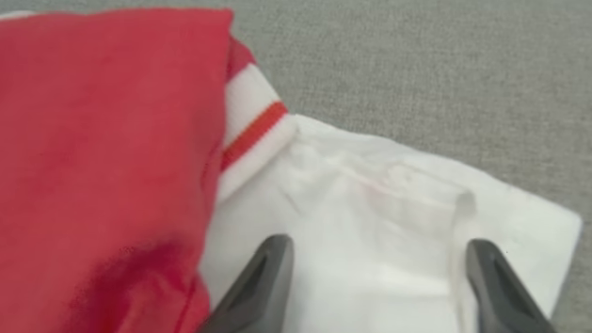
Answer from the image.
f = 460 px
Depth-wise, the surface at (583, 260) or the surface at (301, 51): which comes first?
(A) the surface at (301, 51)
(B) the surface at (583, 260)
(B) the surface at (583, 260)

Check whether the distance from the camera to the surface at (570, 11) is below 3.4 inches.
(A) No
(B) Yes
(A) No

Do you think the surface at (363, 129) or the surface at (318, 315) is closer to the camera?
(A) the surface at (363, 129)
(B) the surface at (318, 315)
(B) the surface at (318, 315)

Is it more than 3 inches from the camera to the surface at (530, 212)?
(A) Yes
(B) No
(A) Yes

Is the separation between the surface at (533, 223) and the camera under 1.8 inches?
(A) No
(B) Yes
(A) No

I want to know how far the surface at (583, 260) is from the surface at (301, 51).
(A) 4.8 inches
(B) 10.0 inches
(C) 6.9 inches
(A) 4.8 inches

